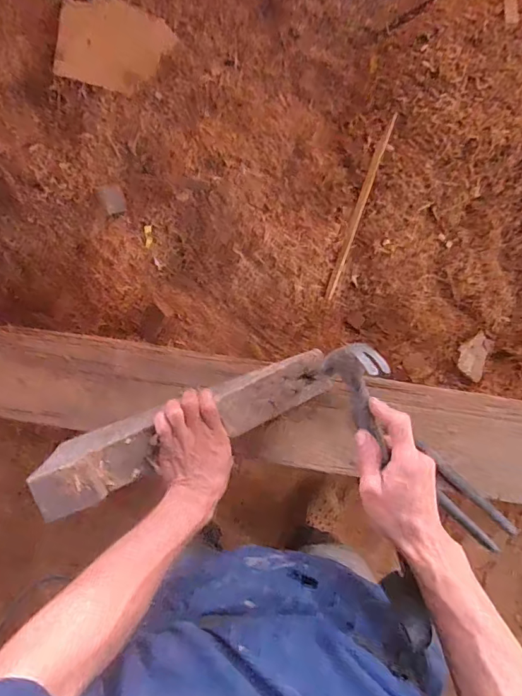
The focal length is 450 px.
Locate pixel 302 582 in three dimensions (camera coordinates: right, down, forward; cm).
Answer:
(4.2, 23.8, 45.4)

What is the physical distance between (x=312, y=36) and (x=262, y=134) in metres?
0.228

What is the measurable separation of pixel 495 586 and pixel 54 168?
1.469 m

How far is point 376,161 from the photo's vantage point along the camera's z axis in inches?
33.05

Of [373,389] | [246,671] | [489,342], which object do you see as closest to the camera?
[246,671]

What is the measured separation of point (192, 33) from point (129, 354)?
69.5cm

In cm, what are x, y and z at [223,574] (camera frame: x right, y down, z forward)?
(-4.0, 24.6, 48.5)

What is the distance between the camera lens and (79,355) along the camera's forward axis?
63.2 centimetres

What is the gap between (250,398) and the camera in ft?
1.796

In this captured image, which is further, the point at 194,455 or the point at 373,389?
the point at 373,389

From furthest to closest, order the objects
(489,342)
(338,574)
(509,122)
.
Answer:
(489,342) → (509,122) → (338,574)

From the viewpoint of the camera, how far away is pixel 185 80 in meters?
0.890

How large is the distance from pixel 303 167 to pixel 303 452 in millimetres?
557

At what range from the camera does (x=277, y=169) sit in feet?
2.836

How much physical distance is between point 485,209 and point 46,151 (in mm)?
857

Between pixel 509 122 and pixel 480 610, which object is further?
pixel 509 122

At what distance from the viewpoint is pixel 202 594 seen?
0.469 metres

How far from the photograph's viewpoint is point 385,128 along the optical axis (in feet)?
2.750

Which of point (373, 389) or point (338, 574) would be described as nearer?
point (338, 574)

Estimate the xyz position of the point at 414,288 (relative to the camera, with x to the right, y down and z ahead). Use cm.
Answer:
(30.3, -11.7, 88.4)

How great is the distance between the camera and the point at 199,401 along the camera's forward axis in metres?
0.527

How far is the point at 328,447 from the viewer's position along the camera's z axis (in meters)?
0.584

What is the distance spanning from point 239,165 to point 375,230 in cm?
28.9
